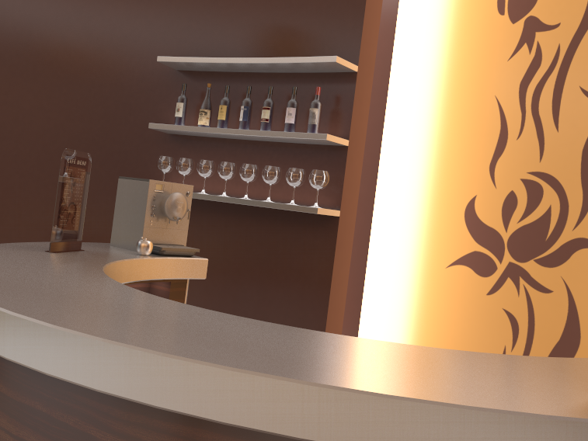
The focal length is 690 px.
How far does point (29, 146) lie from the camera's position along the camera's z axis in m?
5.01

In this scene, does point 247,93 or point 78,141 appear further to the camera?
point 78,141

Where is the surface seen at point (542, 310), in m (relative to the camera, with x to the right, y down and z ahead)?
(1.42, 0.52, 4.02)

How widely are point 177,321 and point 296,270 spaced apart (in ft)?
8.83

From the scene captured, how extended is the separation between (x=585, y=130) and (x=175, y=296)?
2.45 meters

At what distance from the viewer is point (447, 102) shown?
14.9ft

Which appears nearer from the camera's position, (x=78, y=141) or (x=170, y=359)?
(x=170, y=359)

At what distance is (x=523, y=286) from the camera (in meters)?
4.11

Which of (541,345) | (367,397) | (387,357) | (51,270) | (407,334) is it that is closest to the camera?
(367,397)

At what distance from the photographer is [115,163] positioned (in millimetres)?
4850

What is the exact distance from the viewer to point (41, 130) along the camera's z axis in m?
4.99

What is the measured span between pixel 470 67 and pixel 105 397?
3.70 meters

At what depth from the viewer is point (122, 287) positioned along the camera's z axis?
1.98 meters

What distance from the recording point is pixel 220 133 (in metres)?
4.29

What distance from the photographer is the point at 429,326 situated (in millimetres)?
4529

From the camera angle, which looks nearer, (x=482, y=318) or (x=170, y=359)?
(x=170, y=359)

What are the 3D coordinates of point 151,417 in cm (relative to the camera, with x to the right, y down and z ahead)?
(-27, 37, 130)

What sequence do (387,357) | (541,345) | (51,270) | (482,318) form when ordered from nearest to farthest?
(387,357) < (51,270) < (541,345) < (482,318)

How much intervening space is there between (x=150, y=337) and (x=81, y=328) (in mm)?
139

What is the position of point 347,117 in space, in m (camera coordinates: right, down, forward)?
(0.32, -0.61, 4.11)

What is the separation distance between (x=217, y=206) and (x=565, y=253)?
2133 mm

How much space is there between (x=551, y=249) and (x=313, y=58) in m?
1.75

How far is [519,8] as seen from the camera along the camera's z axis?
13.9ft
